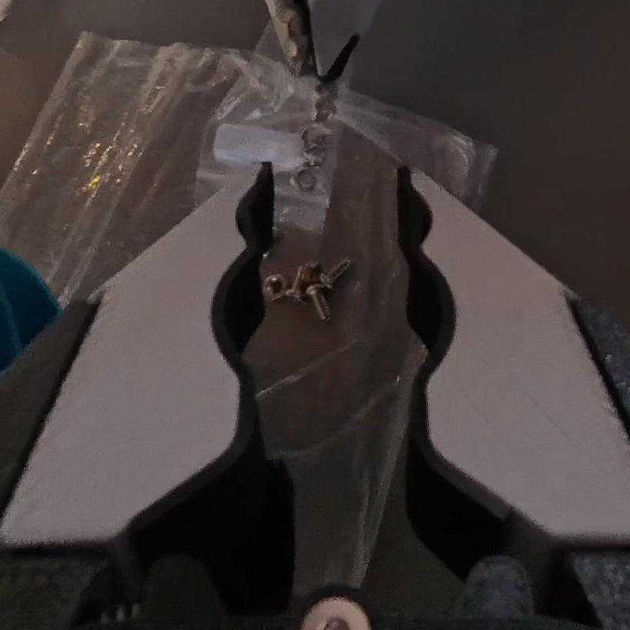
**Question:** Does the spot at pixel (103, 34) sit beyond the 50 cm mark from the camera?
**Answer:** No

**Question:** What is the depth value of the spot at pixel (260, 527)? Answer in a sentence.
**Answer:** I'd estimate 16.9 cm.

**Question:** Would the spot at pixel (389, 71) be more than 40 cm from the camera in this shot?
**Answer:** No

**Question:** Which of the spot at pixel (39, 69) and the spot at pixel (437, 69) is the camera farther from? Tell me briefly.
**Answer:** Probably the spot at pixel (39, 69).

